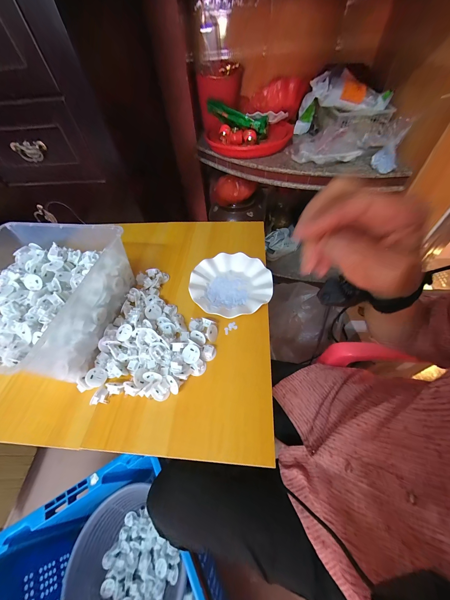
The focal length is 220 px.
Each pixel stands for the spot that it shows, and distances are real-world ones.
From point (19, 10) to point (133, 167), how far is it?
0.844 meters

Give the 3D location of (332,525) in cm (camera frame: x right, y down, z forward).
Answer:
(14.4, 30.1, 28.8)

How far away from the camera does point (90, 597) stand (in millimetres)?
539

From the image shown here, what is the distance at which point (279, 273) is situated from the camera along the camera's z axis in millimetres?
1186

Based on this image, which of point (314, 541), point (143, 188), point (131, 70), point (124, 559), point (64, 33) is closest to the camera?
point (314, 541)

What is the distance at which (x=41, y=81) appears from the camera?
452 millimetres

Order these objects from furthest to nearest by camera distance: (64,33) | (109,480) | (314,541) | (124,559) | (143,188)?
1. (143,188)
2. (124,559)
3. (109,480)
4. (64,33)
5. (314,541)

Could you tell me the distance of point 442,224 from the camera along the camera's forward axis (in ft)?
2.637

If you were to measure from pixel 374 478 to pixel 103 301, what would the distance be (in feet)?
1.652

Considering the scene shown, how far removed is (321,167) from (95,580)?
4.480ft

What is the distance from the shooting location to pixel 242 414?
14.96 inches

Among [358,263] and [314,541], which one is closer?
[358,263]

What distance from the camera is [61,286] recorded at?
1.422ft

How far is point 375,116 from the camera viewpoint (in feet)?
2.418

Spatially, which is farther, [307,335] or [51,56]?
[307,335]

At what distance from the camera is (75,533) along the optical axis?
0.655m

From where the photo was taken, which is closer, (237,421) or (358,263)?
(358,263)

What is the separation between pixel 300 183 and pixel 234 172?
28.5 centimetres

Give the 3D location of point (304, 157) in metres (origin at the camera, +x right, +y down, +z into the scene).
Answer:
(0.275, -0.492, 0.747)

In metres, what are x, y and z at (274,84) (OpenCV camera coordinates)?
(0.190, -0.831, 0.833)

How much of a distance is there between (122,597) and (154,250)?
0.884 meters

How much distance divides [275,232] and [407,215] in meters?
1.204

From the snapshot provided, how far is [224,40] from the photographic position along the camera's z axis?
1.205 metres
